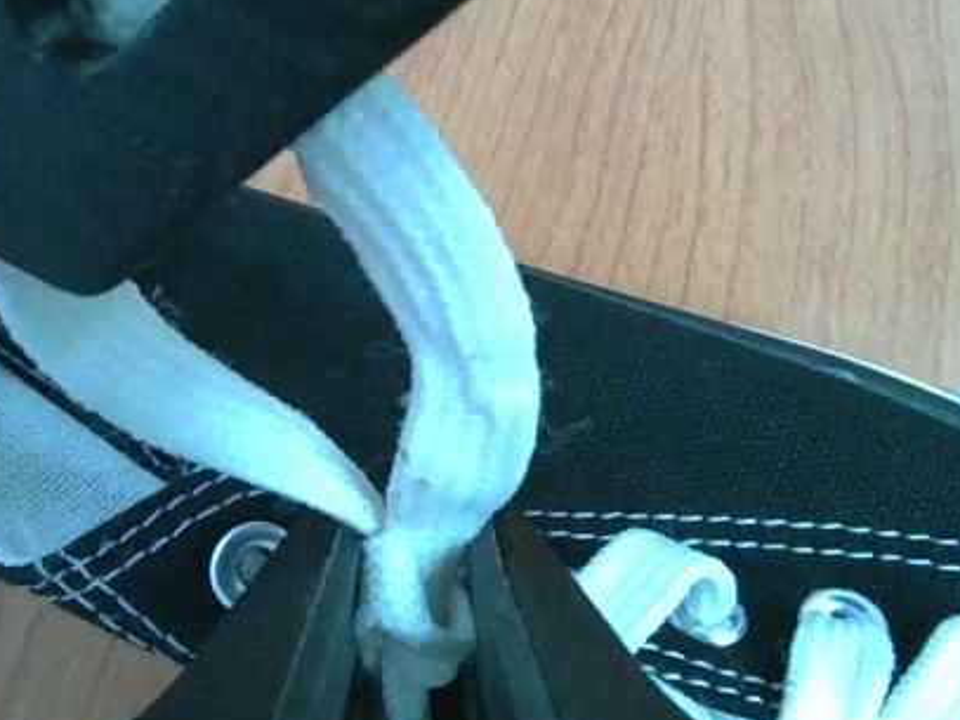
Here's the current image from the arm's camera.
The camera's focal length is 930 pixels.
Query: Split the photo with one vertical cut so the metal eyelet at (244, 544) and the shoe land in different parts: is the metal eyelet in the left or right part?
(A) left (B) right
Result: A
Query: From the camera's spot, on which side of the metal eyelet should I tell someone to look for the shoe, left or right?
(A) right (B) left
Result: A
